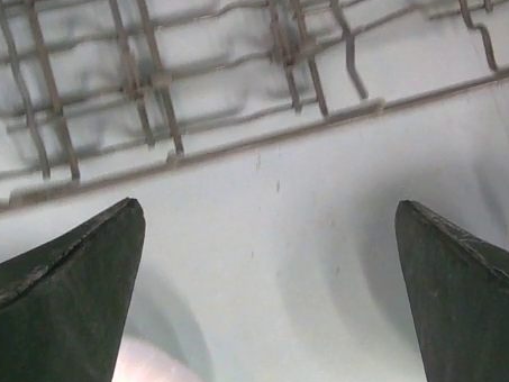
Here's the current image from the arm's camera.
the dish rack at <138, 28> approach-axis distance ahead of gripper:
14.3 cm
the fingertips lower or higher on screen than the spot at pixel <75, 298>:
higher
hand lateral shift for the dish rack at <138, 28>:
left 7.1 cm
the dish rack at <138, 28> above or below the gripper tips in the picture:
above
